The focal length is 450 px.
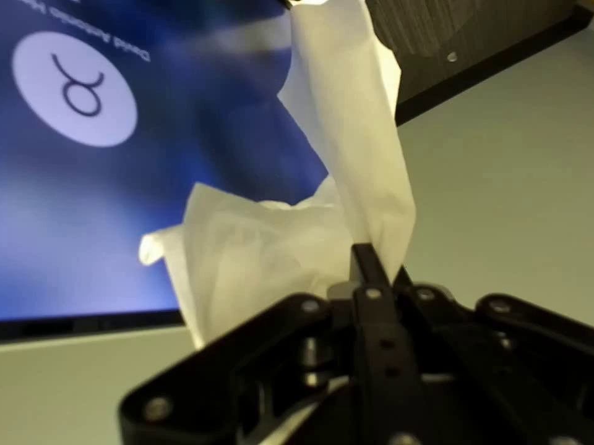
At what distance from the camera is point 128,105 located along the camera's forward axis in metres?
0.16

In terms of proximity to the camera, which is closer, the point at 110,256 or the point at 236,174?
the point at 110,256

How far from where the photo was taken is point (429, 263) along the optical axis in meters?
2.05

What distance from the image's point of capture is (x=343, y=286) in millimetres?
149

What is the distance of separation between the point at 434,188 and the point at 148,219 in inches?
88.42

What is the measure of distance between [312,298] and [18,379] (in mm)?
1758

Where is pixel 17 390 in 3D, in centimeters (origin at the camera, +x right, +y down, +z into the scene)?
(-93.5, 56.3, 149.4)

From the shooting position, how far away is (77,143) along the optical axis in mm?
140

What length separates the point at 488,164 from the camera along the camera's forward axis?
90.96 inches

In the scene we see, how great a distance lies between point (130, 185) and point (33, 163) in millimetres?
31

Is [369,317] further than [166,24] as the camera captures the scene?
No

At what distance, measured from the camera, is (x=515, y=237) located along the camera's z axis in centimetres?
206.7

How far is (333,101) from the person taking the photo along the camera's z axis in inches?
6.91

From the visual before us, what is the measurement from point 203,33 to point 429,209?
82.53 inches

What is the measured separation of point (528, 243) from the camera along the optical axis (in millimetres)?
2046

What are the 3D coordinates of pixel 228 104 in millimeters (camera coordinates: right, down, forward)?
(-33, -56, 216)

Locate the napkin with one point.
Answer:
(260, 259)

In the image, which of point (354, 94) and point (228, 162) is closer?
point (354, 94)
